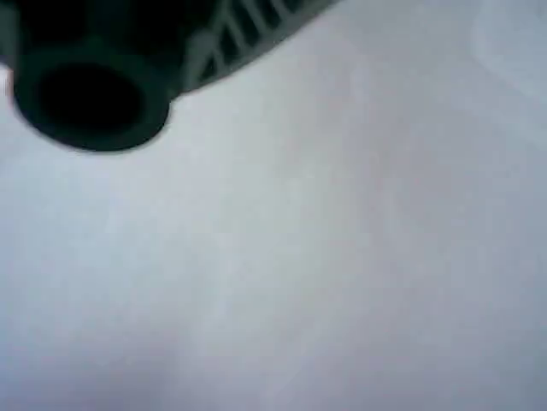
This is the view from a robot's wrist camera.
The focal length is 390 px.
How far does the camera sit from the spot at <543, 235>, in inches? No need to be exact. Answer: approx. 8 in
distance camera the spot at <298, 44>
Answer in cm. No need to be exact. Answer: approx. 17 cm
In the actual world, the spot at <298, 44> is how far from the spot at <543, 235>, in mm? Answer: approx. 160 mm
